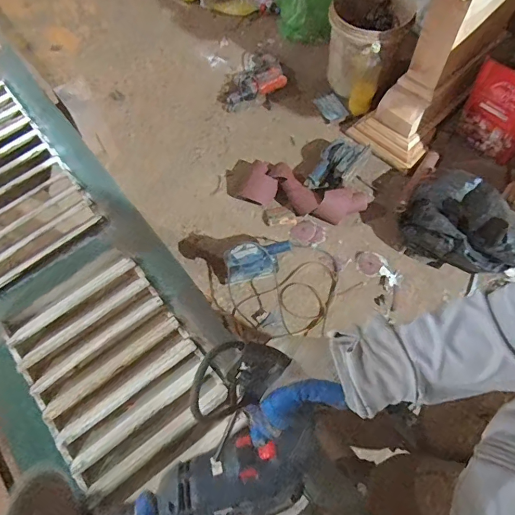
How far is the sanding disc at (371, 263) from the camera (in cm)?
143.8
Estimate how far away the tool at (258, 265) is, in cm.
136.9
